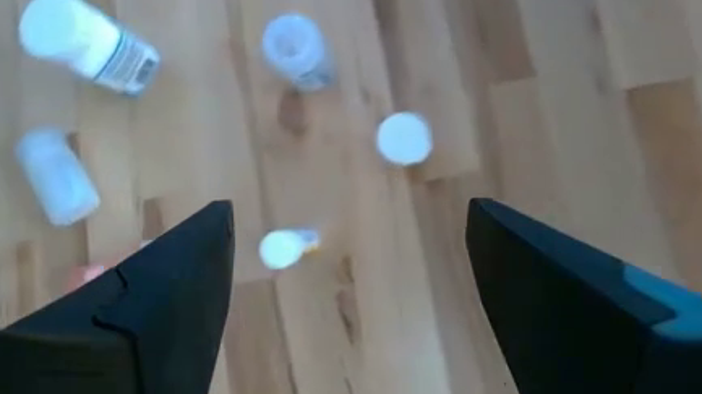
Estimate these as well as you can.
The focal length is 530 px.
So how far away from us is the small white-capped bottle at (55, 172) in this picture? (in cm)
34.1 cm
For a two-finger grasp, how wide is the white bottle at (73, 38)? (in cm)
3.7 cm
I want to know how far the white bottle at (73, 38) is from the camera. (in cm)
29.2 cm
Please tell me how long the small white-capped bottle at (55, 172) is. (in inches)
2.7 in
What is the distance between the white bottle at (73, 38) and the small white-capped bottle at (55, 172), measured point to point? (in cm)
9.9 cm
